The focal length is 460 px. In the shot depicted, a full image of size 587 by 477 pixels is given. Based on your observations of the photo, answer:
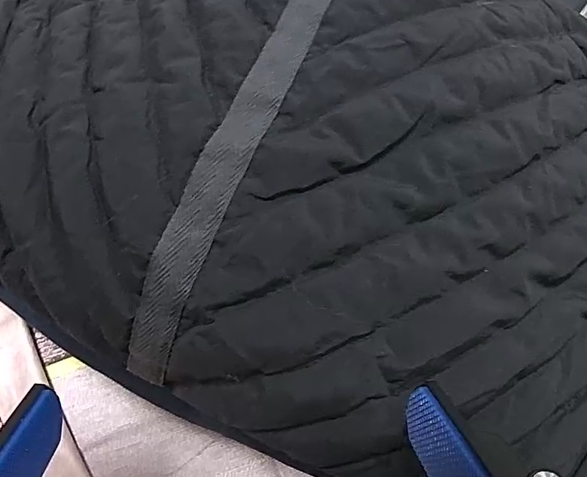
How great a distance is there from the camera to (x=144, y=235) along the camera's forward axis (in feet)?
0.47

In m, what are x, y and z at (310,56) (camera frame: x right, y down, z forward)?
(0.007, -0.066, 0.160)

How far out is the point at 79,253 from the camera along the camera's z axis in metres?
0.15

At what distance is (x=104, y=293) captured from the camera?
150 mm

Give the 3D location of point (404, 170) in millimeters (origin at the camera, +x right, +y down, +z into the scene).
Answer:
(37, -23, 151)

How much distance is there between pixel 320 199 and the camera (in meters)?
0.15

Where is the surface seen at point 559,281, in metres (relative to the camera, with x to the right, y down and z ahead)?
(0.104, 0.016, 0.159)

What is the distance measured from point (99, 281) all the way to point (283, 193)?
70 millimetres

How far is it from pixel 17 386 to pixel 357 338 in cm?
28.8

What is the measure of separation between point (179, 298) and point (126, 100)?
0.07 m

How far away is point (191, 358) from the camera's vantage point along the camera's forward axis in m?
0.15

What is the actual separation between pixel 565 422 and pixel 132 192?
18.2 centimetres

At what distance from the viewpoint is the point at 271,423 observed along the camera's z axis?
15.3 centimetres

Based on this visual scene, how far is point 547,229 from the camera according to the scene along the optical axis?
15.7 centimetres

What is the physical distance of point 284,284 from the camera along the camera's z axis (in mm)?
144

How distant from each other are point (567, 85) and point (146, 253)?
0.19m

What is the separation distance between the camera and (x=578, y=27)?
18.3 cm

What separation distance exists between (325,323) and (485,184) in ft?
0.24
